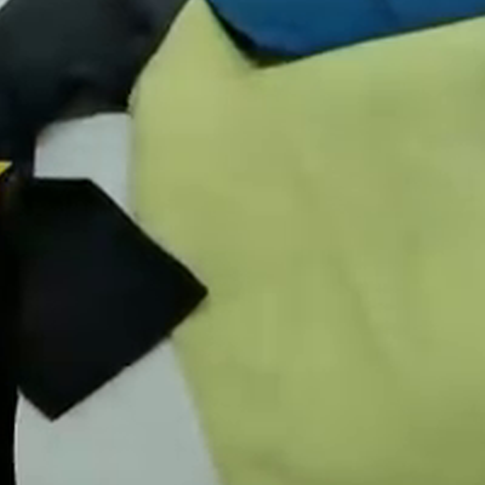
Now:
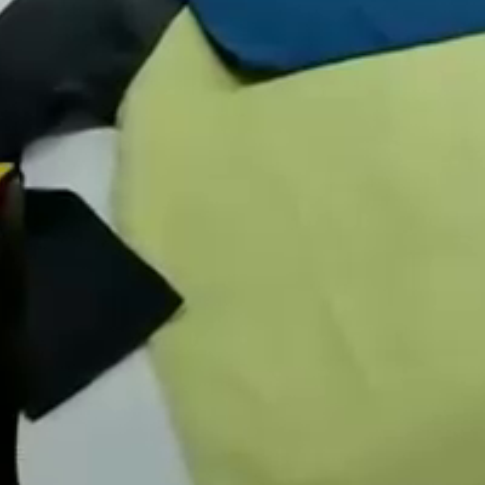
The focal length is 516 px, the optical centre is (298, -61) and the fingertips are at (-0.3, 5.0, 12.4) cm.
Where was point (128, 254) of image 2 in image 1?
[148, 243]
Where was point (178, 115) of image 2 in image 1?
[192, 101]
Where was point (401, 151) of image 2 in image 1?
[418, 135]
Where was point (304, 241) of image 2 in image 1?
[325, 227]
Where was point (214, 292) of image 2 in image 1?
[236, 280]
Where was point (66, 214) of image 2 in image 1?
[82, 203]
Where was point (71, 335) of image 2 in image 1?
[87, 328]
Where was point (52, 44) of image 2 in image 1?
[63, 29]
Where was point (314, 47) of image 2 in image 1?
[327, 29]
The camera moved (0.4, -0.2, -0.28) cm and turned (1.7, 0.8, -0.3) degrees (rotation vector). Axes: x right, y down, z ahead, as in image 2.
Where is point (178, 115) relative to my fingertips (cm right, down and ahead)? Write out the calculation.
Match in image 1: (192, 101)
Lens distortion: too large to triangulate
Estimated depth ≈ 23.5 cm
Right of the camera ≈ -5.8 cm
Down from the camera ≈ 8.5 cm
From the fingertips = (right, down, depth) - fingertips = (-5.8, 8.5, 23.5) - (-0.3, 5.0, 12.4) = (-5.5, 3.5, 11.1) cm
If I closed now, would that point be between the fingertips? no
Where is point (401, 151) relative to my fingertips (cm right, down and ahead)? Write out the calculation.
Match in image 1: (418, 135)
Lens distortion: large, but it has little effect on this depth
With the camera's turn undone = (418, 135) rotated by (-1.7, -0.8, 0.3) degrees = (411, 153)
Parallax in x = 411 - 401 = 10 px
Pixels from centre = 411 - 298 = 113 px
Depth = (focal length × move right - pixels from centre × move ahead) / parallax = (516 × 0.4 - 113 × (-0.28)) / 10 = (206.4 - (-31.64)) / 10 = 238.04 / 10 = 23.8 cm
Right of the camera ≈ 5.1 cm
Down from the camera ≈ 10.6 cm
From the fingertips = (right, down, depth) - fingertips = (5.1, 10.6, 23.8) - (-0.3, 5.0, 12.4) = (5.4, 5.6, 11.4) cm
If I closed now, would that point be between the fingertips? no
